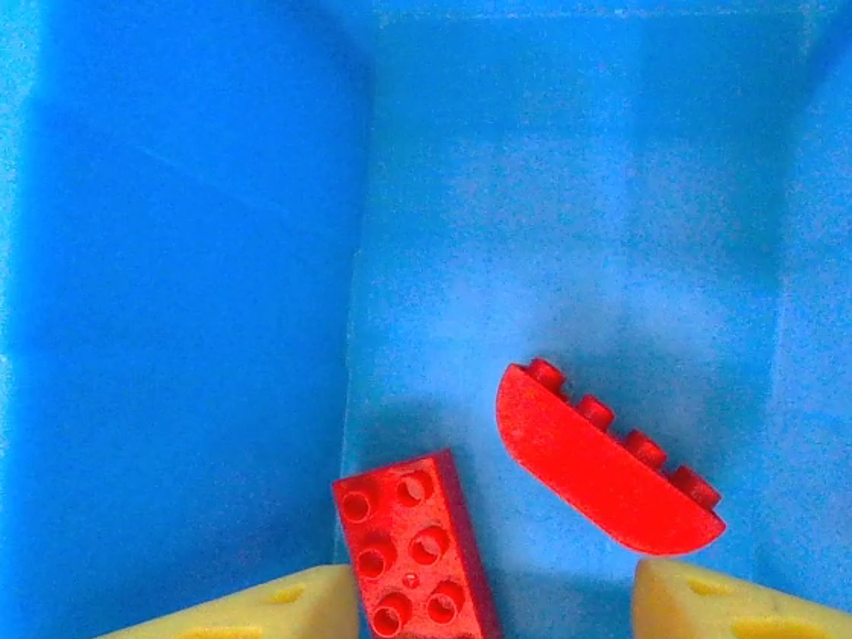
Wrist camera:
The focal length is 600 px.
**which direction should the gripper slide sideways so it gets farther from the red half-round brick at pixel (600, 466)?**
left

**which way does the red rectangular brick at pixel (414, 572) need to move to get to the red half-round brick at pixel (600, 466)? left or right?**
right

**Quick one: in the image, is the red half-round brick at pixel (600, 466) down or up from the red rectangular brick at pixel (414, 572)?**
up

